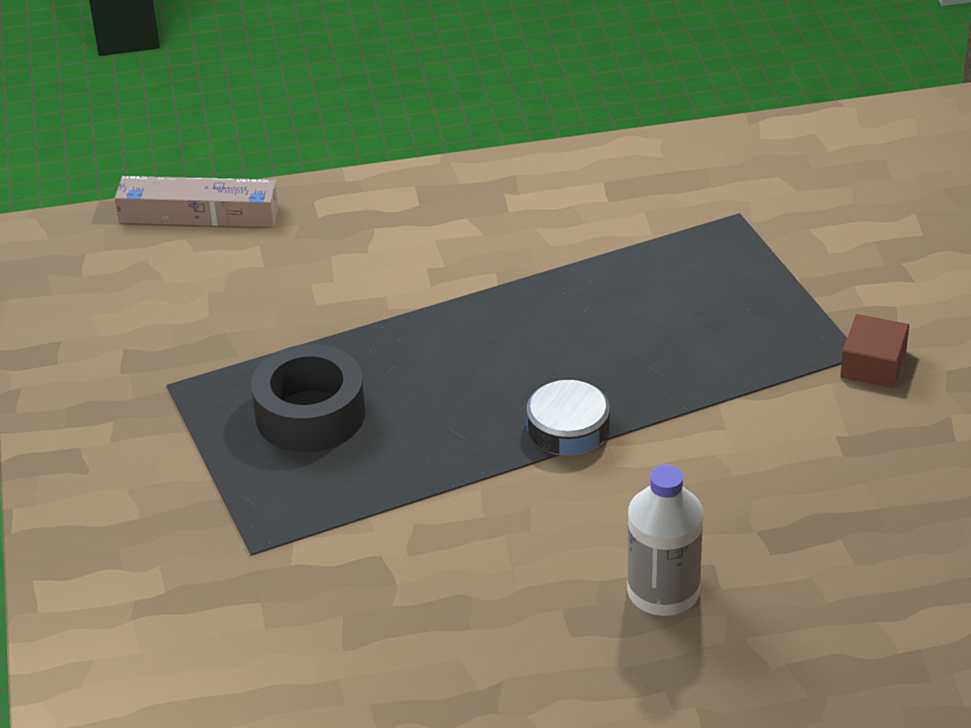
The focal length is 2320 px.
Q: What's the distance from my viewpoint to the can located at column 568, row 417?
A: 7.8 ft, roughly.
Q: What's the distance from my viewpoint to the box located at column 197, row 201?
A: 8.7 ft, roughly.
Q: What's the distance from my viewpoint to the spot at column 752, row 438?
A: 7.8 ft, roughly.
Q: What's the distance from my viewpoint to the bottle located at column 664, row 545?
A: 7.0 ft, roughly.
Q: What's the distance from my viewpoint to the block located at column 875, row 350?
A: 8.0 ft, roughly.
Q: What's the distance from my viewpoint to the spot at column 654, row 557?
A: 7.1 ft, roughly.
Q: If I'm looking through this camera, how far away is the spot at column 896, row 322?
A: About 8.1 ft.
Q: How far is the spot at column 557, row 431 from me, looking through this camera?
A: Looks like 7.7 ft.
